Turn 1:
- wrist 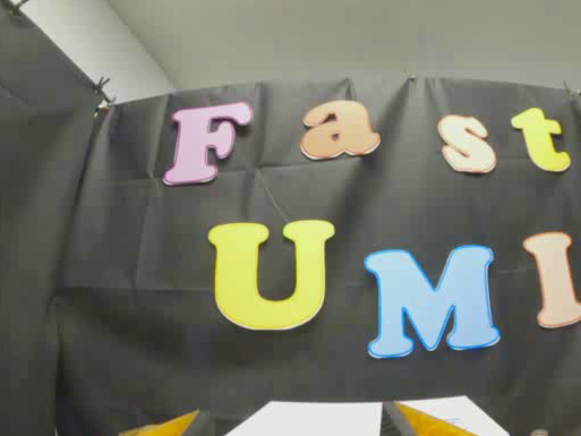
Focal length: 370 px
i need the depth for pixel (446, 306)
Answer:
857 mm, roughly.
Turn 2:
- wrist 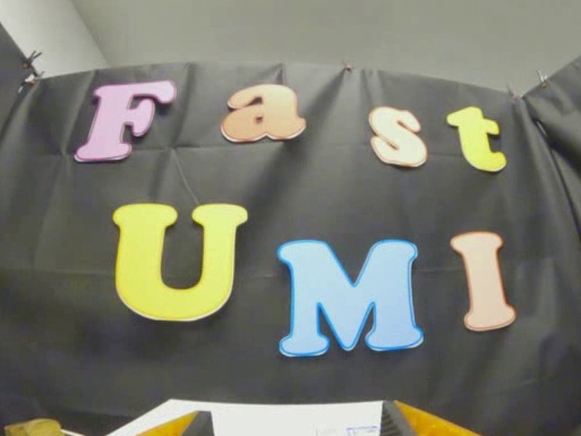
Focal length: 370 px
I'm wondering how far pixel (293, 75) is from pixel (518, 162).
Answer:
Close to 908 mm.
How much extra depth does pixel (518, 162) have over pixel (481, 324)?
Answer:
Depth difference is 318 mm.
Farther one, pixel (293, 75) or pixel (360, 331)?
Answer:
I think pixel (293, 75).
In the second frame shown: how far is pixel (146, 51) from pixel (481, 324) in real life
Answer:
3143 mm or so.
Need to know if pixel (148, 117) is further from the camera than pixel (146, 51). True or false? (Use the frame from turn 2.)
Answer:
false
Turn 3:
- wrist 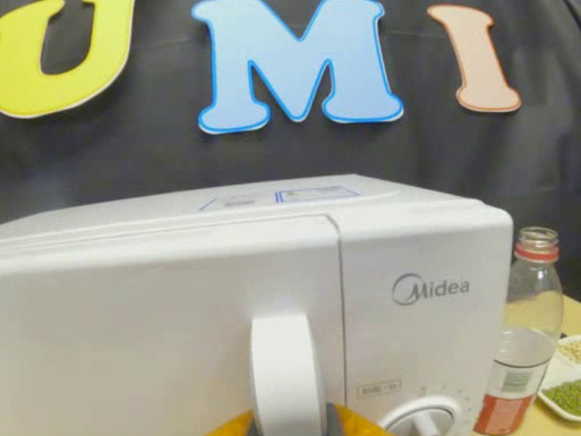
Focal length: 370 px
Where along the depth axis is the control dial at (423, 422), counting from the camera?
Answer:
The control dial at (423, 422) sits about 136 mm away.
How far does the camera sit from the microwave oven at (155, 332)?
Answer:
Depth: 126 mm.
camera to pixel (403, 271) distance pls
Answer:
128 mm, roughly.
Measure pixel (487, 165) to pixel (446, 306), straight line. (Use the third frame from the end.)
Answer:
About 552 mm.
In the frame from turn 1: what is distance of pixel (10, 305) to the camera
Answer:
The depth is 740 mm.
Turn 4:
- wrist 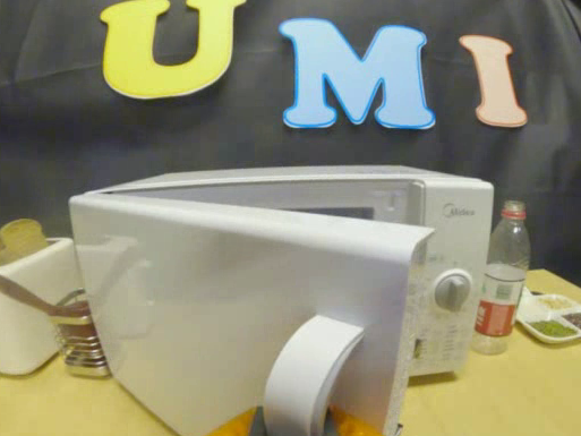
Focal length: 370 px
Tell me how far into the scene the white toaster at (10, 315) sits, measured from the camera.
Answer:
Around 369 mm.
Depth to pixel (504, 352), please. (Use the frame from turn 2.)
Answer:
That's 773 mm.
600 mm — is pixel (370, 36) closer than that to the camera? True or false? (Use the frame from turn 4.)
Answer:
false
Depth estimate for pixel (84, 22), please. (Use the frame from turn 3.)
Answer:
The camera is 523 mm from pixel (84, 22).
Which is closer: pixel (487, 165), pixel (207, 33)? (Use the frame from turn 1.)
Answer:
I'd say pixel (487, 165).
